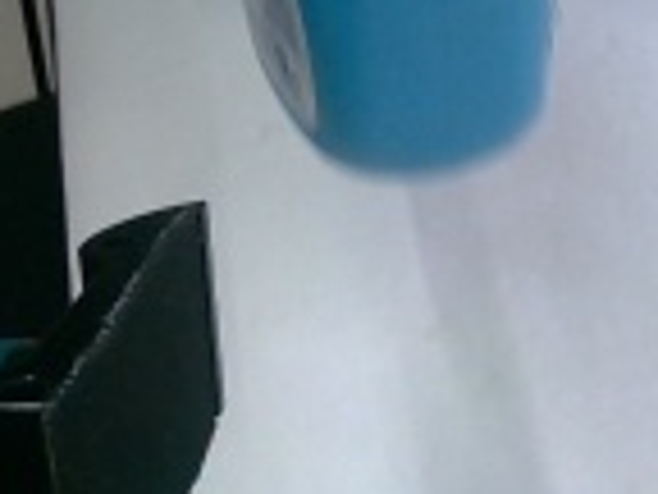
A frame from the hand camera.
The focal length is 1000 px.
The spot at pixel (221,445) and the spot at pixel (153,317): which is further from the camera?
Answer:
spot at pixel (221,445)
How far is the spot at pixel (381,441) from me, looking through this camera (centimeters)? Number only.
Answer:
24.0
For this image, is the camera closer to the spot at pixel (591,212) or not, when compared with the spot at pixel (226,84)? Yes or no?
Answer:
Yes
depth of the spot at pixel (194,125)
I need it in centimeters. Number only.
Answer:
30.0
